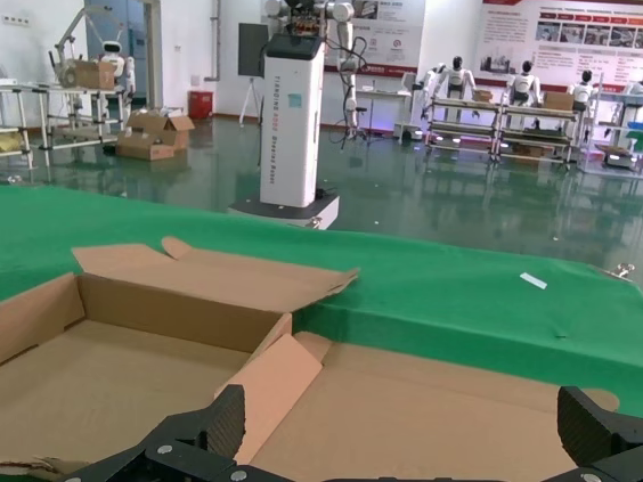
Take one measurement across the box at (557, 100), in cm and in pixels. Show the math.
Actual size ≈ 34.0 cm
Opposite edges: (544, 99), (572, 102)
Apparent size = √((572 − 544)² + (102 − 99)²) = 28 px
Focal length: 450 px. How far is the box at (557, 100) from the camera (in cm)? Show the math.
Depth = focal length × actual size ÷ apparent size = 450 × 34.0 ÷ 28 = 546.4 cm
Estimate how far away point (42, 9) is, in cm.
466.0
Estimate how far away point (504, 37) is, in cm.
619.8
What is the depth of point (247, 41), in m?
6.562
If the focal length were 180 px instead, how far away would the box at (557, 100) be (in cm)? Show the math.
Depth = focal length × actual size ÷ apparent size = 180 × 34.0 ÷ 28 = 218.6 cm
